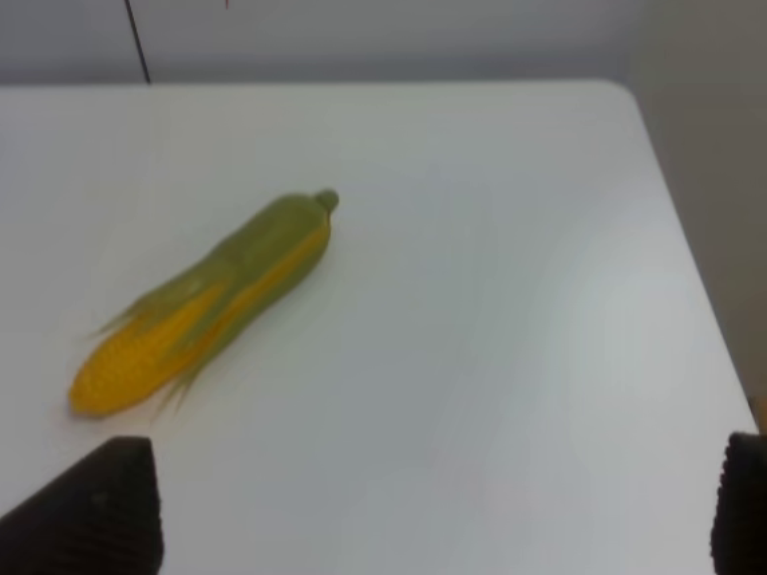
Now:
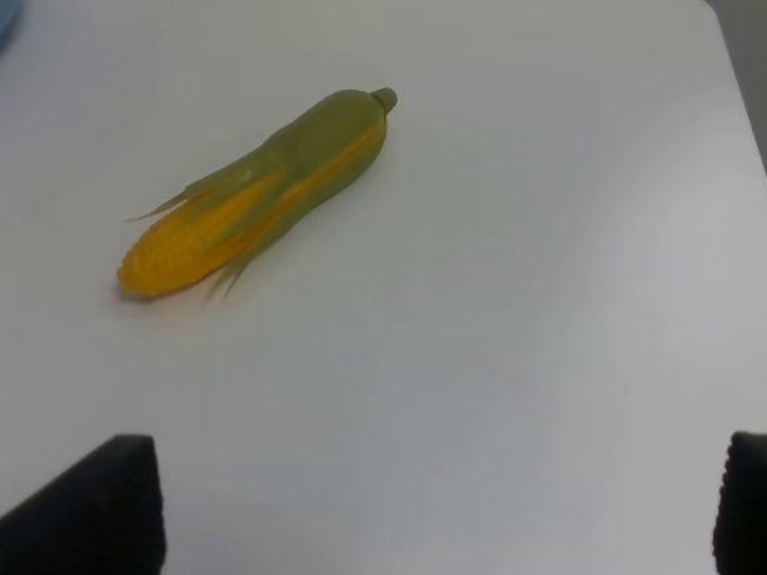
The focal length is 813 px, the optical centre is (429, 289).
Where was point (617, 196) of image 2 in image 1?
[557, 279]
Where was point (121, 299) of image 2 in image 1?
[72, 419]
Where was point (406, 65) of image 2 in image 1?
[346, 164]
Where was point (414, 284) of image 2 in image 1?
[366, 380]
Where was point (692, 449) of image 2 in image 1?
[647, 527]
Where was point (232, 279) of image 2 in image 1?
[183, 389]
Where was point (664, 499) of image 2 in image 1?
out of view
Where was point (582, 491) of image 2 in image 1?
out of view
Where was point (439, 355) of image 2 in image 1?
[395, 451]
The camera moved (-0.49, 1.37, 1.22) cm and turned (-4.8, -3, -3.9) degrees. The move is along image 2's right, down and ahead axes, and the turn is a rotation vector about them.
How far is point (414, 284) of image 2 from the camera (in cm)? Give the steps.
In image 1: (366, 380)
Lens distortion: small
With the camera's turn undone = (366, 380) rotated by (4.8, 3, 3.9) degrees = (405, 308)
Shift in y = 308 - 284 = 24 px
Pixels from centre = 308 - 289 = 19 px
Depth = (focal length × move down - pixels from centre × move ahead) / shift = (813 × 1.37 - 19 × 1.22) / 24 = (1113.81 - 23.18) / 24 = 1090.63 / 24 = 45.4 cm
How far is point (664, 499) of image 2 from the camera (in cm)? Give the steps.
In image 1: out of view, so can't triangulate
Estimated depth ≈ 39.0 cm
